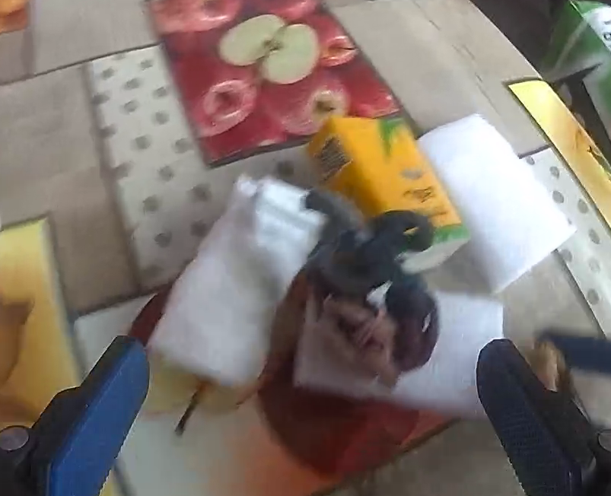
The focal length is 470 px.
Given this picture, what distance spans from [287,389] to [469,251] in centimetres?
11.2

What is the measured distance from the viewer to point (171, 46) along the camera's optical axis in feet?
0.887

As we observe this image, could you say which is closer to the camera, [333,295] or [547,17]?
[333,295]

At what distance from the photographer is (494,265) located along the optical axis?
219 mm

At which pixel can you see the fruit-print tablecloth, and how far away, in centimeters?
(52, 125), 22.8 centimeters

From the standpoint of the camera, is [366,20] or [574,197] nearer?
[574,197]

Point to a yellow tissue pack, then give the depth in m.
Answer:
(380, 178), 0.196 m

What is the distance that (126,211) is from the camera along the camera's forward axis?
214 millimetres

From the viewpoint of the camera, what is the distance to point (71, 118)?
232 mm

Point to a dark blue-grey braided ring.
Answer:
(364, 254)

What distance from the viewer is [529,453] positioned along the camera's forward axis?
0.268ft

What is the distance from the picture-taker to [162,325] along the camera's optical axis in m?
0.164

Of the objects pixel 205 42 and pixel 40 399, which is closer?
pixel 40 399

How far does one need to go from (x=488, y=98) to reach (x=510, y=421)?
247mm

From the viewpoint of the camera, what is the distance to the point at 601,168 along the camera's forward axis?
27.2 cm

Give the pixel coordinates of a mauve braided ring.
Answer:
(372,330)

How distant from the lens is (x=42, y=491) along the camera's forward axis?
63 millimetres

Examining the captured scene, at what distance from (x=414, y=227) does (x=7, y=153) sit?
21.3 centimetres

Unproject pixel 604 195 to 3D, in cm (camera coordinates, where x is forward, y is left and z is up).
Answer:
(26.2, -19.6, 3.3)

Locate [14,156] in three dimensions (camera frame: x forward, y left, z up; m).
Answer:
(0.215, 0.157, 0.048)

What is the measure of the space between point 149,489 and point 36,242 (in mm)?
123
